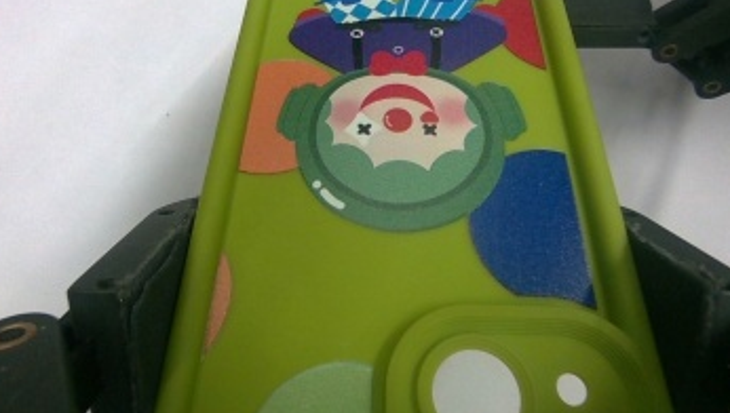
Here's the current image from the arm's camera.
From where the picture was taken, the case seen at x=397, y=258 is about 0.076 metres away.
From where the picture was taken, the point at x=127, y=24 is about 0.192 metres away.
From where the picture was taken, the point at x=634, y=306 is about 0.072 metres away.
From where the picture was taken, the point at x=220, y=291 is about 0.075 metres away.
From where the picture was taken, the point at x=446, y=298 is about 0.073 metres away.
From where the picture was taken, the point at x=380, y=53 is about 0.091 metres away.
The distance of the case seen at x=397, y=258 from the point at x=165, y=323 is about 0.038 metres.
